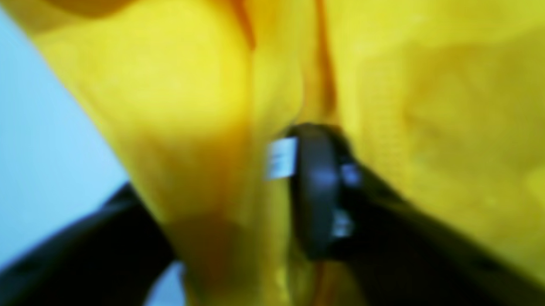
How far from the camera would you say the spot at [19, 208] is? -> 15.3 cm
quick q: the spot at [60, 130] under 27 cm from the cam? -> yes
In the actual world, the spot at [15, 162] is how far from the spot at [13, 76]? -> 4.2 cm
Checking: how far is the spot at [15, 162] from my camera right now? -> 14.4 cm
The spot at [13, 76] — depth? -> 12.9 cm
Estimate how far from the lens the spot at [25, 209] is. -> 15.2 cm
